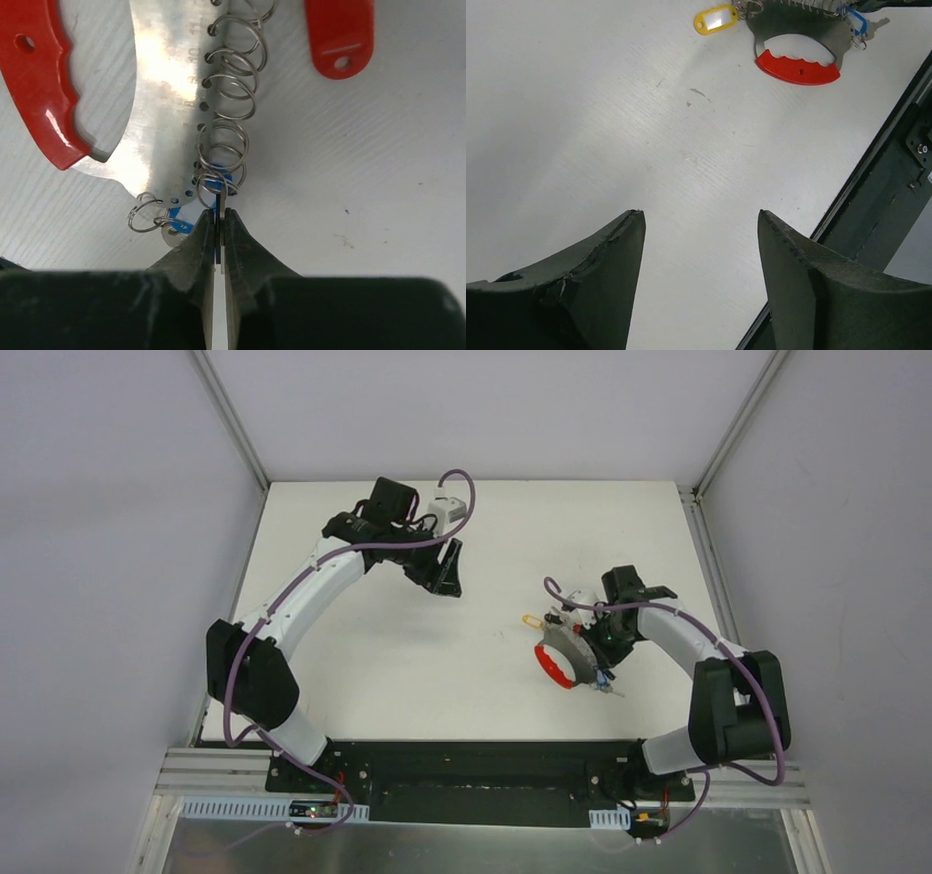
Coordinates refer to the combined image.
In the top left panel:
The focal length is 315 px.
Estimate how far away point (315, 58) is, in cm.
12.1
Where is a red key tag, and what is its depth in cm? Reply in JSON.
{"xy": [339, 37], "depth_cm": 11.5}
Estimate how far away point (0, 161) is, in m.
0.17
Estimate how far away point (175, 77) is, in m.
0.13
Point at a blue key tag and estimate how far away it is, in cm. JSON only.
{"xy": [185, 213], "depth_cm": 18.0}
